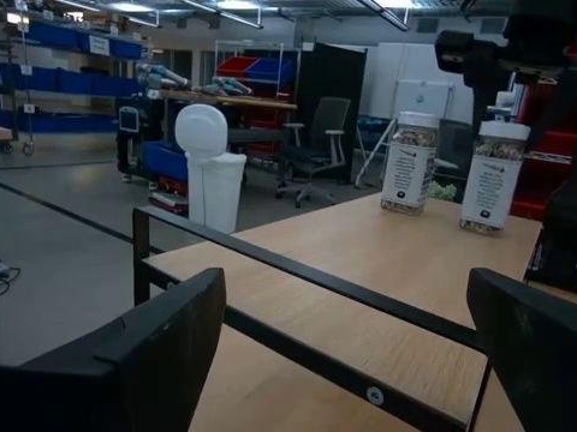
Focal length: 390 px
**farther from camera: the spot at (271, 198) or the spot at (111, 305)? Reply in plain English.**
Looks like the spot at (271, 198).

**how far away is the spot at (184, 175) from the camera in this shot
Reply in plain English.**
Looks like 3.17 metres.

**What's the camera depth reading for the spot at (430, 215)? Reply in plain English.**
It's about 0.42 metres away.

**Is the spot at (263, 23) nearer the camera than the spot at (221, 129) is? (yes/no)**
no

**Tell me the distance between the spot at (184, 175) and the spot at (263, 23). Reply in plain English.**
It's about 2.86 metres.

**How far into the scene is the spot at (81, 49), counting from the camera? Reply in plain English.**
Looks like 4.56 metres.

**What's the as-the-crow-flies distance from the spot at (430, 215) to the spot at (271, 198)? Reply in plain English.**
approx 3.31 metres

